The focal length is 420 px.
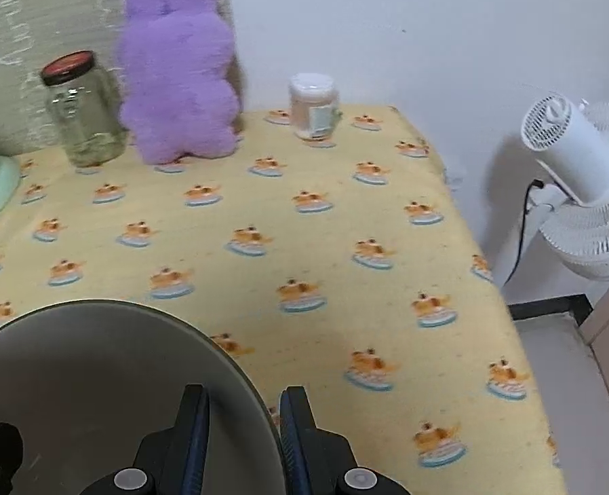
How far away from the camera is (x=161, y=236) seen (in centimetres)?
39.5

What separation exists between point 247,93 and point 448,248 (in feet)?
1.111

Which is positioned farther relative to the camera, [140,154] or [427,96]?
[427,96]

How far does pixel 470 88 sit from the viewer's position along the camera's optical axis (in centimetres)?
58.6

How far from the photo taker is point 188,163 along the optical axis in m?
0.477

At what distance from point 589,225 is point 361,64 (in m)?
0.398

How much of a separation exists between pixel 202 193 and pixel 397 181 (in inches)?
8.42

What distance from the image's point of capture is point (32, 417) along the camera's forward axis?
0.120 meters

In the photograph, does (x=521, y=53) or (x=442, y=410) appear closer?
(x=442, y=410)

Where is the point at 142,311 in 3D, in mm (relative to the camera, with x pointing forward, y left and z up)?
(118, 49, -19)

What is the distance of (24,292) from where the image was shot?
1.133 ft

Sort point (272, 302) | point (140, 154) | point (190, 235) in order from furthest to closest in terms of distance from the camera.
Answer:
point (140, 154)
point (190, 235)
point (272, 302)

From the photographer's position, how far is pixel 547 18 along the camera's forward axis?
500mm

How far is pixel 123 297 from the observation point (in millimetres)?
344

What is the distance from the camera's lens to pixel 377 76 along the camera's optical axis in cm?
55.8

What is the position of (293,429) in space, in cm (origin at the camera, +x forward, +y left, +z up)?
(9.7, 0.2, -4.5)

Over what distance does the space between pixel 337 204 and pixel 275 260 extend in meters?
0.097

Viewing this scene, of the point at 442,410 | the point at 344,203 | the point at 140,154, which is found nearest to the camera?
the point at 442,410

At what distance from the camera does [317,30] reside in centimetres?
49.9

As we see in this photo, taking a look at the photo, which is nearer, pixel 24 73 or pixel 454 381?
pixel 454 381

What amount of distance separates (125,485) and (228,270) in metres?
0.303

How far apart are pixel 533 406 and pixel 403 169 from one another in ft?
0.954

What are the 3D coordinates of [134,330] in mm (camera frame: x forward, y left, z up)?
(120, 52, -25)
